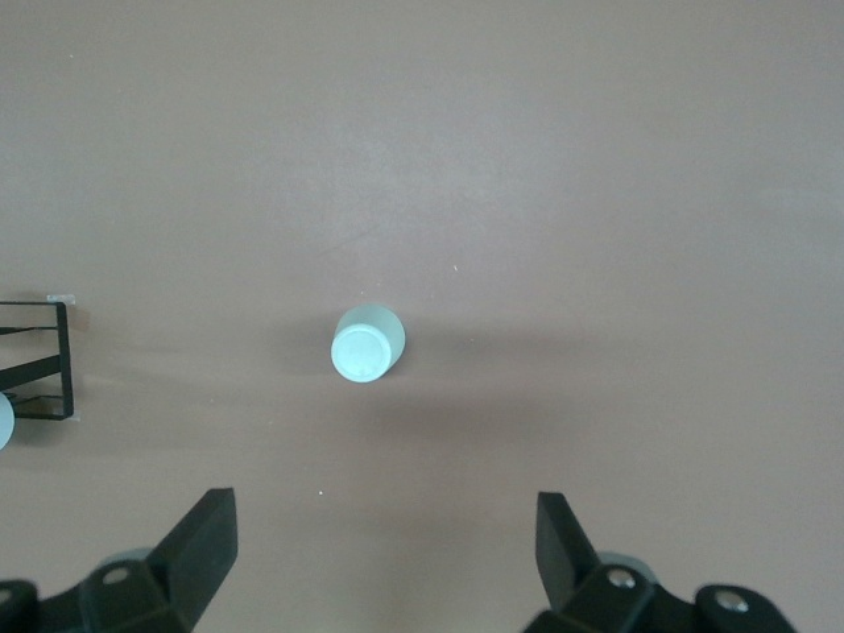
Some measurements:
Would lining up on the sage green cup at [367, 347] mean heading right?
No
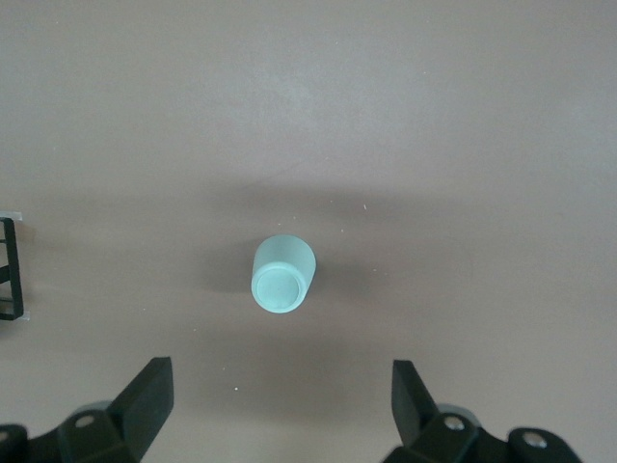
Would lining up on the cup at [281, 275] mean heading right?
No
